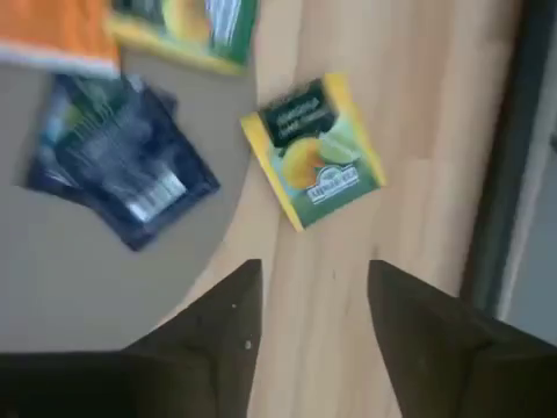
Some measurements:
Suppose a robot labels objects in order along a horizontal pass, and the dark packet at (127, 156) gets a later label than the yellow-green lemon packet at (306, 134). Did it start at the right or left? Right.
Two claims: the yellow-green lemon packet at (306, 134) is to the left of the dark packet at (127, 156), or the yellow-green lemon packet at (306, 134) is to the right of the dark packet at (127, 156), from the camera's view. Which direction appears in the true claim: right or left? Right.
